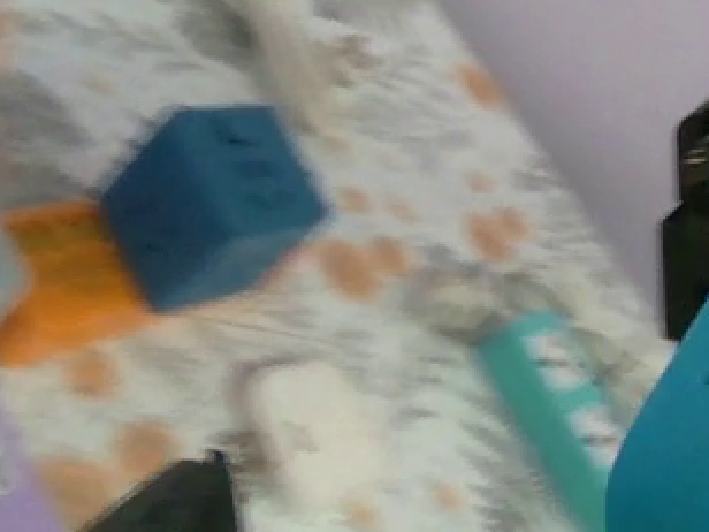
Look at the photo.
Question: what is distance of the point at 525,210 to the camera
(Unit: cm) Digits only.
Answer: 72.2

Question: Which lies at the greater depth: the point at 650,1 or the point at 643,427?
Answer: point at 650,1

Question: Depth reading at the point at 183,114, in cm? Digits only.
Answer: 38.9

